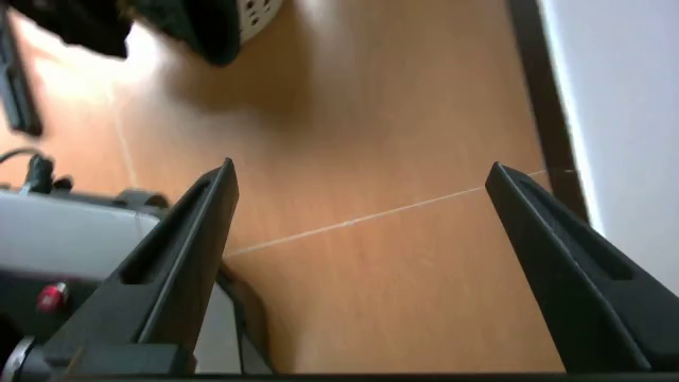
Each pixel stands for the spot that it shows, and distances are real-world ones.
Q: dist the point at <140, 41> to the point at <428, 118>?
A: 57.6 cm.
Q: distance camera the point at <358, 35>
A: 65.7 cm.
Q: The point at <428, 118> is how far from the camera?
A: 66.3 cm.
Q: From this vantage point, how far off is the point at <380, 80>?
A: 66.2 cm.
